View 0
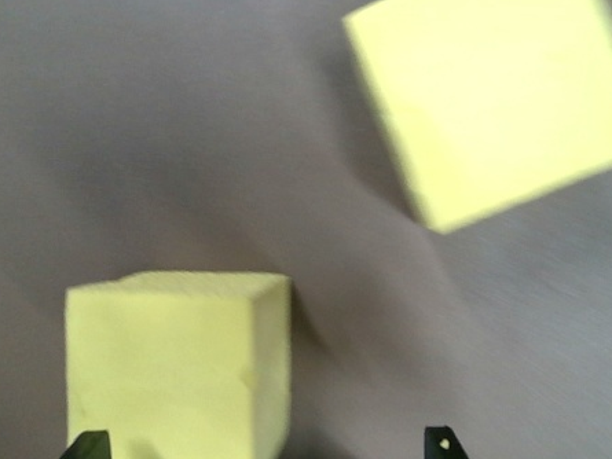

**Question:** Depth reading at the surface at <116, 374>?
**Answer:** 15.0 cm

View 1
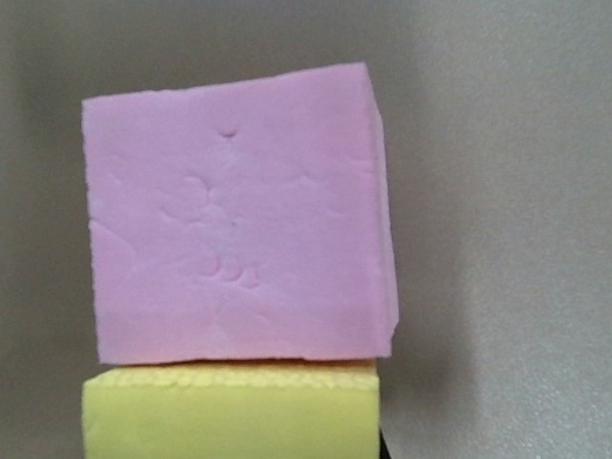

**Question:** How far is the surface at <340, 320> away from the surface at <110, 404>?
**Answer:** 4.7 cm

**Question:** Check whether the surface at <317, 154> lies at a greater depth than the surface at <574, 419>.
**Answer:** No

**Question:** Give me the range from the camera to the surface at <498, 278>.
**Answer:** 15.6 cm

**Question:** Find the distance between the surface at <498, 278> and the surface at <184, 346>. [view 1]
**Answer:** 9.5 cm

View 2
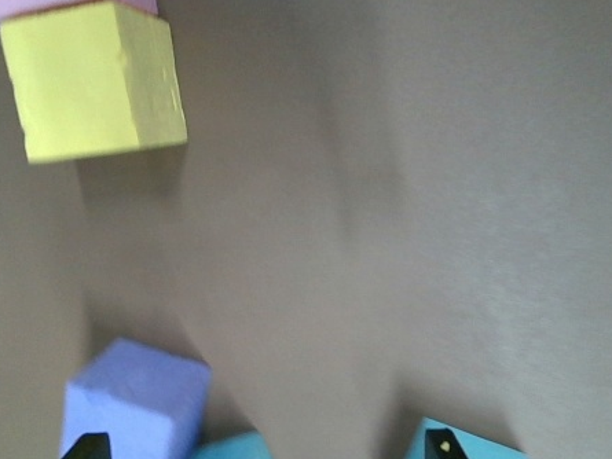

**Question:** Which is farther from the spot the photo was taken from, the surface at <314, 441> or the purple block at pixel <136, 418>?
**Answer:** The surface at <314, 441>

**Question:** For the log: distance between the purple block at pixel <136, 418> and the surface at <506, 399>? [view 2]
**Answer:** 20.1 cm

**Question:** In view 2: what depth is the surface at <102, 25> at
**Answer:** 23.0 cm

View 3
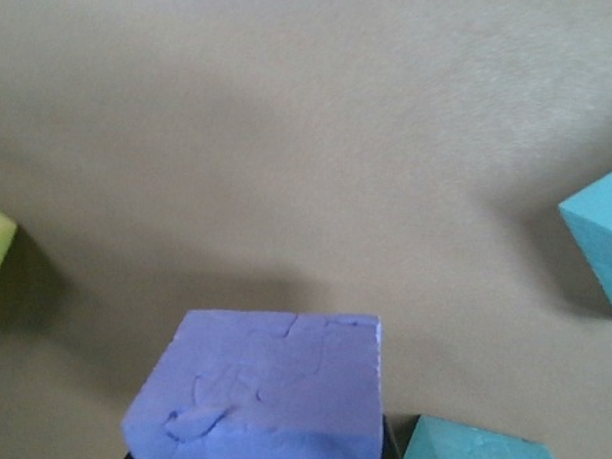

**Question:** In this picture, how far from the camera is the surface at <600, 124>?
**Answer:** 19.4 cm

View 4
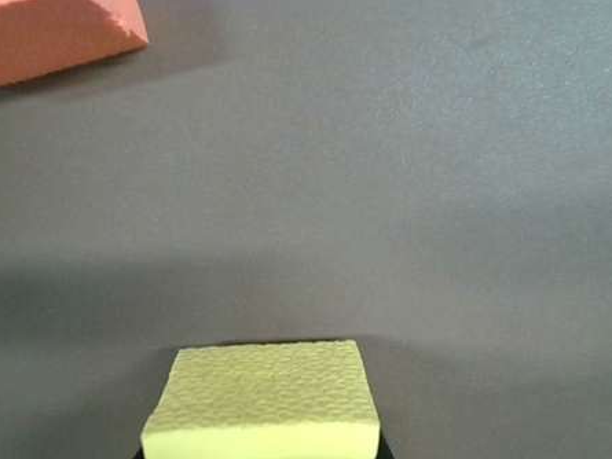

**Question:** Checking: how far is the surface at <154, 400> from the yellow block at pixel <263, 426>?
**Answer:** 9.1 cm

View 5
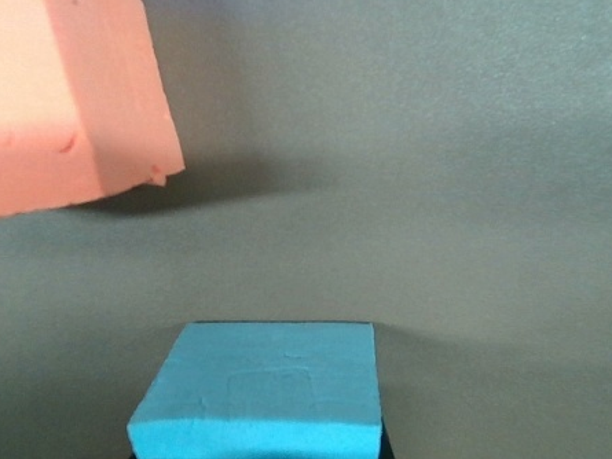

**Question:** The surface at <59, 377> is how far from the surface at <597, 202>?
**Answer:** 18.6 cm

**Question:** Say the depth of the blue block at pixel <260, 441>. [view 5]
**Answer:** 11.8 cm

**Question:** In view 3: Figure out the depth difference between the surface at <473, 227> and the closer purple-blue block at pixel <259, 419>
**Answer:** 8.8 cm

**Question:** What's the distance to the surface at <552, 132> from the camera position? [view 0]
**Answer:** 13.6 cm

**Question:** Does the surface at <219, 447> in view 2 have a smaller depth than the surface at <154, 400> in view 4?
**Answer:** No

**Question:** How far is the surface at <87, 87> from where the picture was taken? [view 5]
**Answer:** 11.3 cm

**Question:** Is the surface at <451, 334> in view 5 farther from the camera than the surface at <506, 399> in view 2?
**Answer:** No

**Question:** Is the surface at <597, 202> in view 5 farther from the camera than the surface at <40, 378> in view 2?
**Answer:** No

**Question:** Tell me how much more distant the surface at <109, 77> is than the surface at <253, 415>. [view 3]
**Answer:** 7.5 cm

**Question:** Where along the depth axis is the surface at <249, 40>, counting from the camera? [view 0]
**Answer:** 20.6 cm

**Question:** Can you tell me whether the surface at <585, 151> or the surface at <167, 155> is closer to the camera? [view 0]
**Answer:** The surface at <585, 151>

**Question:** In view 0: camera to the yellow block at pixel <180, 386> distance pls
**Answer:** 14.7 cm

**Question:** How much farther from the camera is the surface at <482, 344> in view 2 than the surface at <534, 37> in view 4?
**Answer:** 11.1 cm

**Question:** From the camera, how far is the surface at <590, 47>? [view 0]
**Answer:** 13.4 cm

